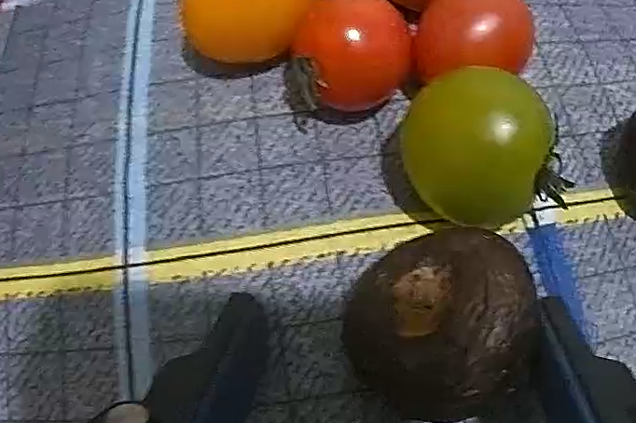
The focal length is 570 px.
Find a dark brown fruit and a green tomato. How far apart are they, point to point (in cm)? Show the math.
Dark brown fruit: at (440, 318), depth ≈ 10.3 cm
Green tomato: at (477, 137), depth ≈ 11.7 cm
Gap across the image ≈ 3.5 cm
Depth gap = 11.7 - 10.3 = 1.4 cm
Straight-line distance = √(gap across the image² + depth gap²) = √(3.5² + 1.4²) = 3.8 cm
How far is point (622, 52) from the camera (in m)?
0.177
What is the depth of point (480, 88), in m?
0.121
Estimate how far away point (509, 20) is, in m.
0.141
